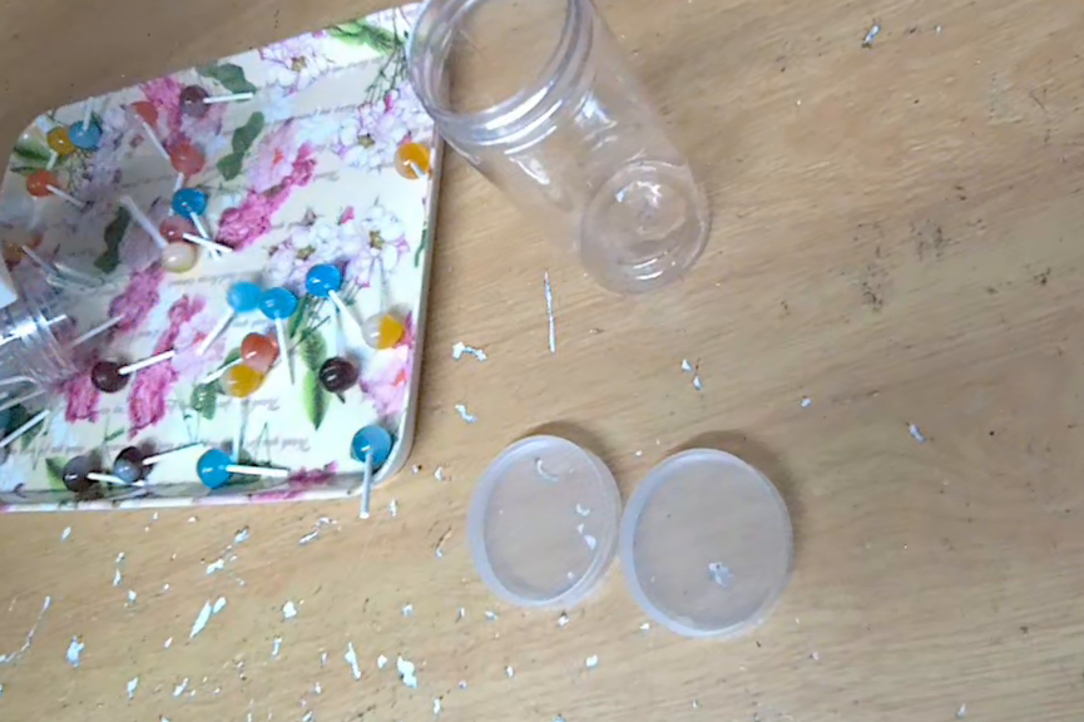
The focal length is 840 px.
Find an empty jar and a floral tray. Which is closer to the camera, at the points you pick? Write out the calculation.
Empty jar: at (558, 123), depth: about 22.3 cm
Floral tray: at (351, 123), depth: about 39.9 cm
Comparison: 22.3 < 39.9
Closer to the camera: empty jar
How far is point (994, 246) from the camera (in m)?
0.269
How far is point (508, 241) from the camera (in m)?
0.345
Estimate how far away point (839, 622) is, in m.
0.253
